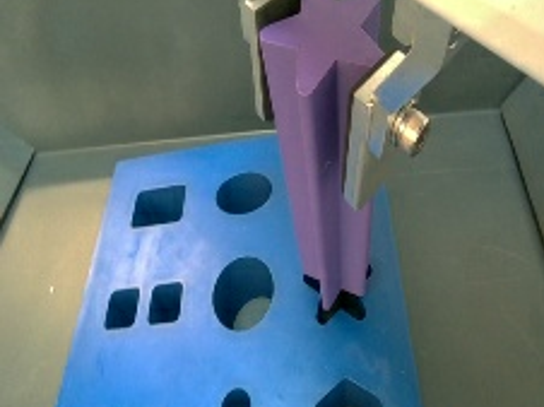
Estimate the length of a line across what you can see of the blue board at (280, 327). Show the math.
Real size ~ 22.6 cm
Opposite edges: (78, 327), (408, 327)
Size in the image = 408 - 78 = 330 px
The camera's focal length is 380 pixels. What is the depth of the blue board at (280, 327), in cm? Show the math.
Depth = focal length * real size / size in the image = 380 * 22.6 / 330 = 26.0 cm
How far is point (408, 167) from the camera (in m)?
0.353
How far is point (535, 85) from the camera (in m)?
0.334
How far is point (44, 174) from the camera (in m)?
0.410
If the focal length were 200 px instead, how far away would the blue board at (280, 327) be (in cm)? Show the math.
Depth = focal length * real size / size in the image = 200 * 22.6 / 330 = 13.7 cm
